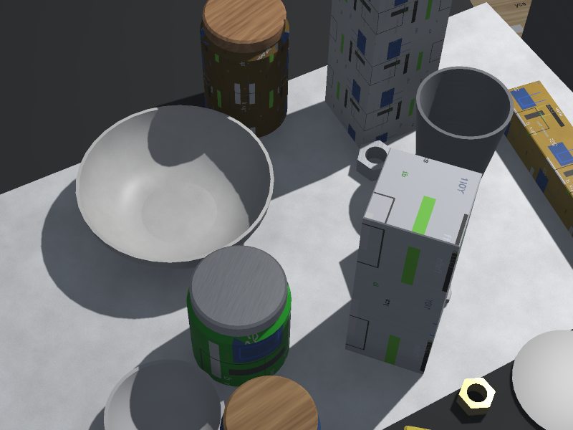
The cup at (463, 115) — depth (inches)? about 35.8in
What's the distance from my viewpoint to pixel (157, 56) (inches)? about 40.3in
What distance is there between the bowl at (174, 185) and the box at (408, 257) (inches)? about 11.8in
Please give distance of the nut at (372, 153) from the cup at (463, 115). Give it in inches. about 3.6in
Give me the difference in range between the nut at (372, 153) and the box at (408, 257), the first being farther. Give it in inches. about 9.8in
